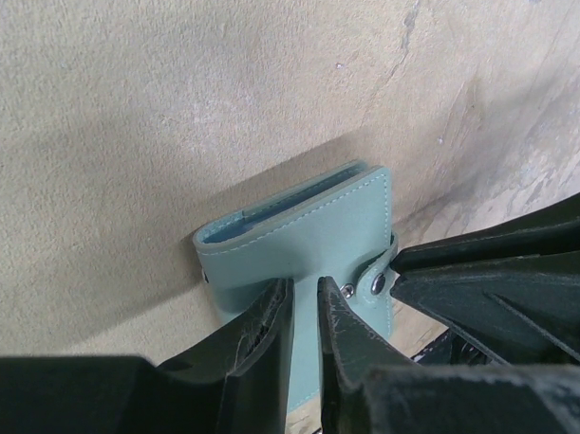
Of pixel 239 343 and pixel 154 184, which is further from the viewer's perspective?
pixel 154 184

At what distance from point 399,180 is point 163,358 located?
4.98 inches

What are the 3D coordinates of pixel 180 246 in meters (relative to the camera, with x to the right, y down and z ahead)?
(-0.036, 0.010, 0.140)

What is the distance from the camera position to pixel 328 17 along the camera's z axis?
0.131 meters

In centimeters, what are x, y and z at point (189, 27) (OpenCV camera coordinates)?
(-2.6, -5.0, 11.0)

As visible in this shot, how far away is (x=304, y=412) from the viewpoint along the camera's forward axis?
0.785 ft

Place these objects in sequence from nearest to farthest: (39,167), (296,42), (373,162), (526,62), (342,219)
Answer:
(39,167), (296,42), (342,219), (373,162), (526,62)

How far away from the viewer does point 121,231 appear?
0.125m

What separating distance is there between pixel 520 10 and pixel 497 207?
0.127 m

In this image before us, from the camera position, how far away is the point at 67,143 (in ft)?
0.350

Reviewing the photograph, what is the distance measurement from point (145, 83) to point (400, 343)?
0.234 meters

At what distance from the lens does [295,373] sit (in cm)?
17.3

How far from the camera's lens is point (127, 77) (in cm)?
10.8

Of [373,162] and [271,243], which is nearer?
[271,243]

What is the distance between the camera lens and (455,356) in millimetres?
326

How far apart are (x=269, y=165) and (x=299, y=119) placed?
0.019 meters

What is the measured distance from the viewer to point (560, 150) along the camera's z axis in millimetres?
288

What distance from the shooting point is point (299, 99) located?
0.456 feet

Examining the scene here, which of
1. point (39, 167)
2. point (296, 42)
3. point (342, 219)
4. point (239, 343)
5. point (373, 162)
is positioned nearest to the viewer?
point (239, 343)

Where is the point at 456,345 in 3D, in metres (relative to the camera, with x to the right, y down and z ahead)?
(0.136, 0.105, 0.321)

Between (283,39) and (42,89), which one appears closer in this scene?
(42,89)

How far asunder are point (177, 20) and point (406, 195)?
0.133m

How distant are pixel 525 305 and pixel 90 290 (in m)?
0.154
